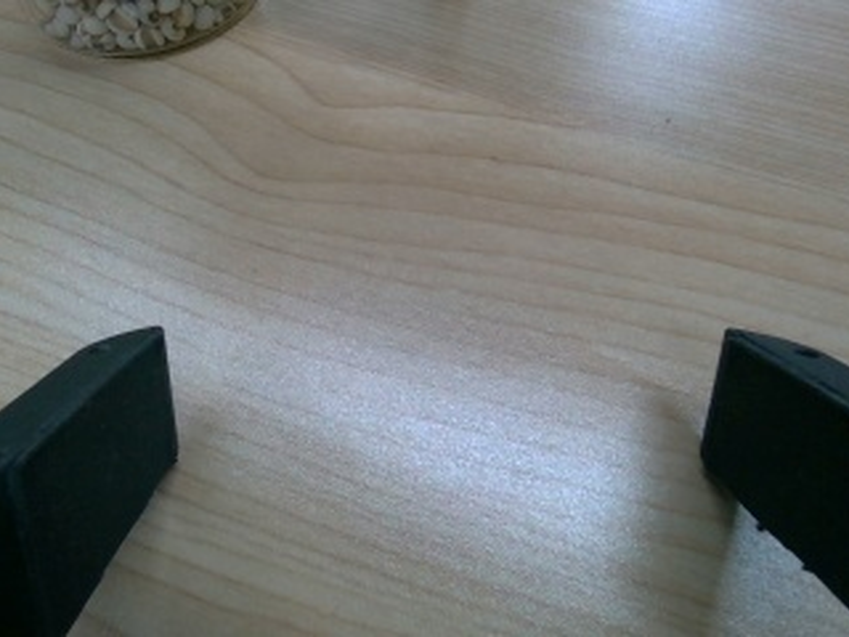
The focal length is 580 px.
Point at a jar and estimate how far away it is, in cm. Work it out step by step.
Position in the image: (104, 27)
Edges: (43, 29), (229, 29)
Apparent span = 229 - 43 = 186 px
Physical span ≈ 4.5 cm
Depth = focal length * physical span / apparent span = 580 * 4.5 / 186 = 14.0 cm
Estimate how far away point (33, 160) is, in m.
0.13
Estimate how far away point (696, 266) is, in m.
0.12
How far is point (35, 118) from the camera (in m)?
0.14
